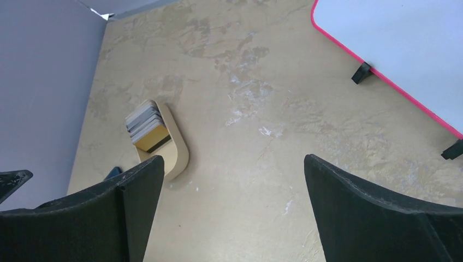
[request] How far is the tan tray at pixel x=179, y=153 beyond where the jaws currently end, along the gripper axis? Measure in centimetres.
[reply] 18.4 cm
[request] Tell me whether the tan tray is left or right of the end effector.
[reply] Left
